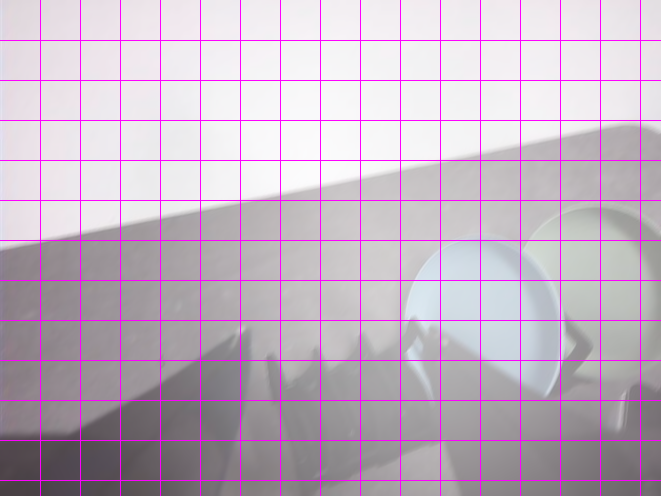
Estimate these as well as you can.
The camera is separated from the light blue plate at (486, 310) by 51.8 centimetres.
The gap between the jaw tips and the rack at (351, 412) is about 41.0 centimetres.
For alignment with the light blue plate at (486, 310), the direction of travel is right.
